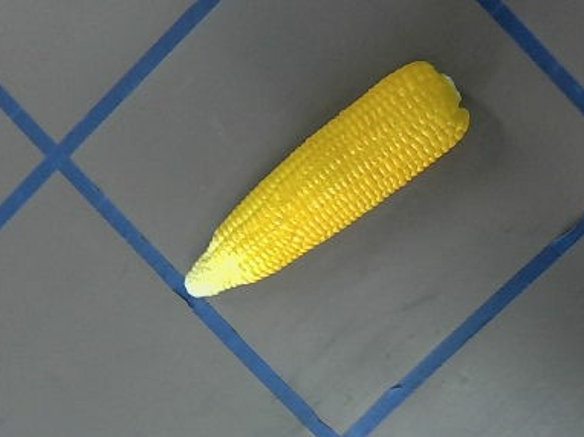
### will need to grip the corn, how wide is it
(in millimeters) Digits only.
47

### Okay, and how long is the corn (millimeters)? Digits only.
181

